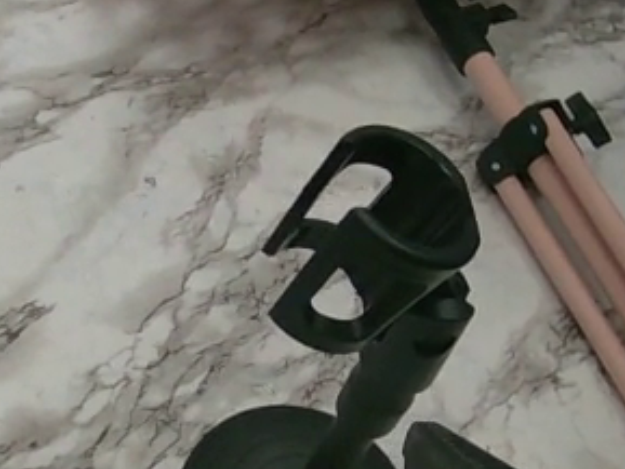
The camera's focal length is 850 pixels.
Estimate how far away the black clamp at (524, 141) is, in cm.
47.4
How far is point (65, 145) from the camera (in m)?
0.50
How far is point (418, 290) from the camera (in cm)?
19.7
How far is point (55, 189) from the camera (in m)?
0.48
